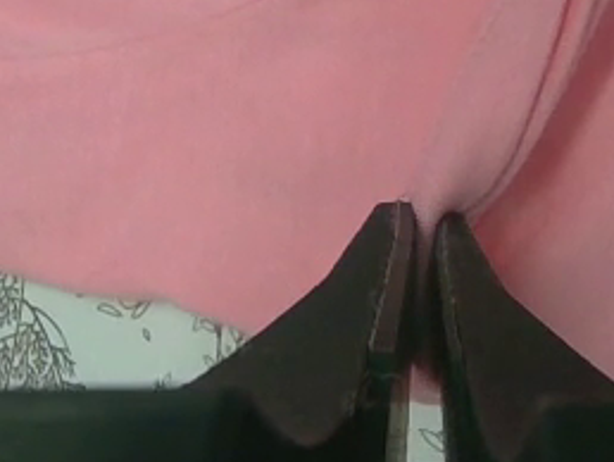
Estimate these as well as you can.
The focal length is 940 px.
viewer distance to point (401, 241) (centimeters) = 12.6
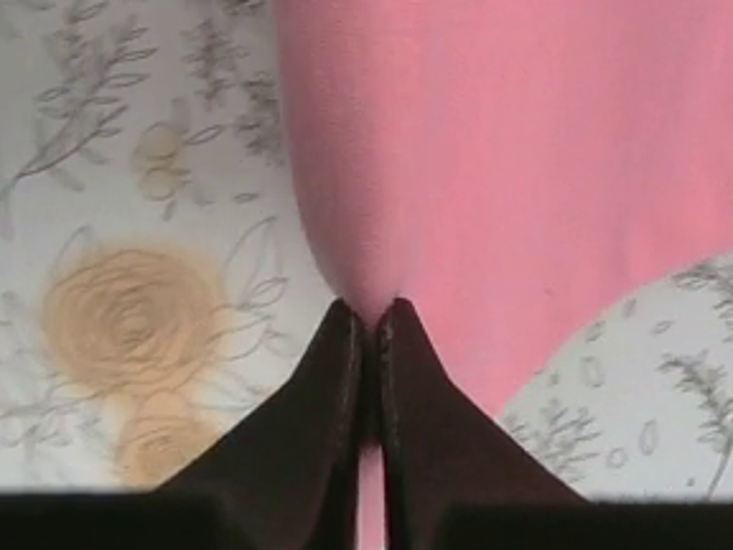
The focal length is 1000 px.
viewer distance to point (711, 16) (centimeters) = 25.0
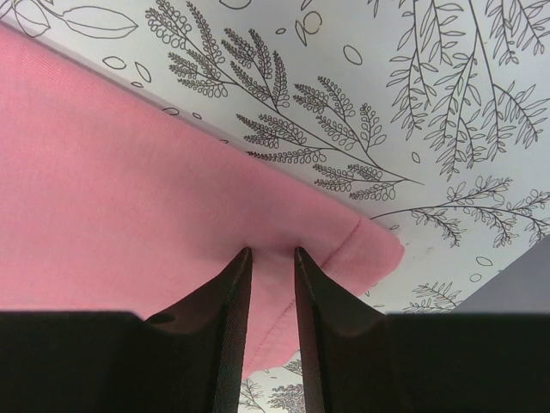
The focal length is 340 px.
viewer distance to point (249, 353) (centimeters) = 19.9
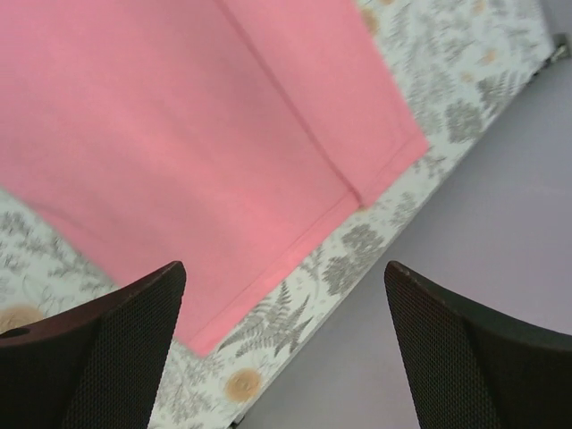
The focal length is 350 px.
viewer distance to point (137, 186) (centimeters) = 29.6
